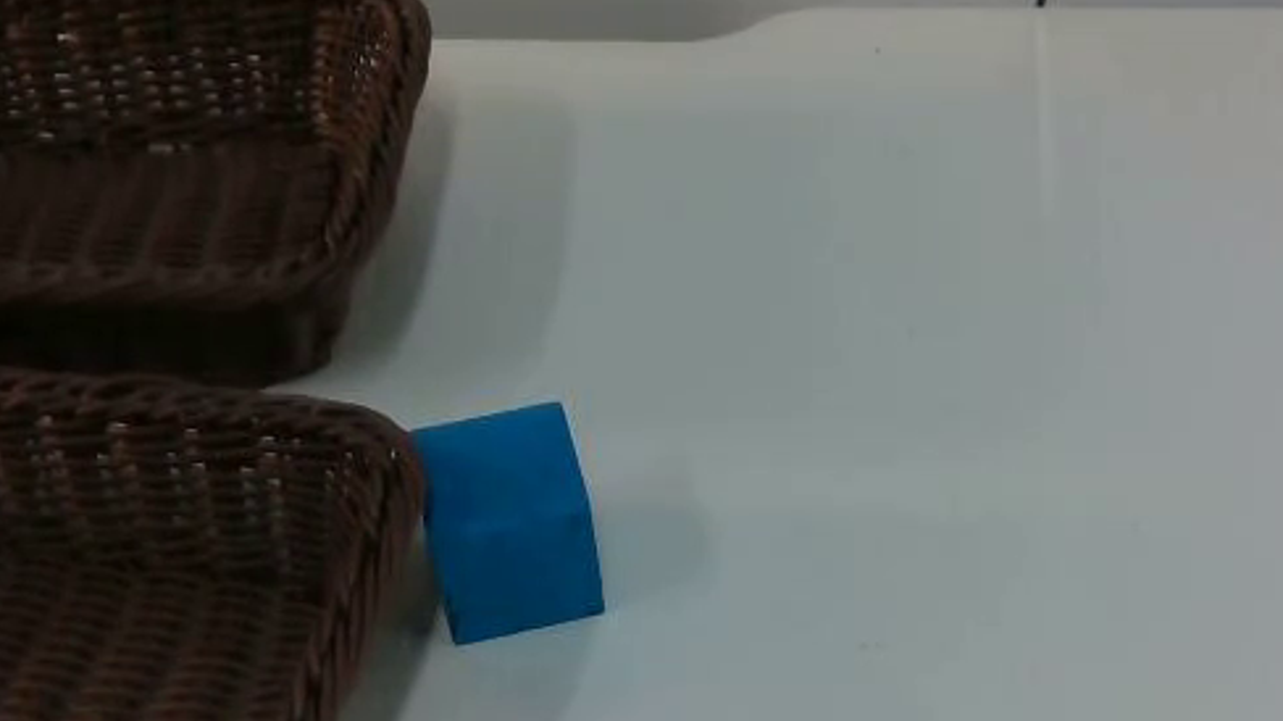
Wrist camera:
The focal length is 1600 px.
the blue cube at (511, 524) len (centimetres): 7
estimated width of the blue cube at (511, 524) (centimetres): 5
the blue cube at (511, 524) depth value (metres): 0.47
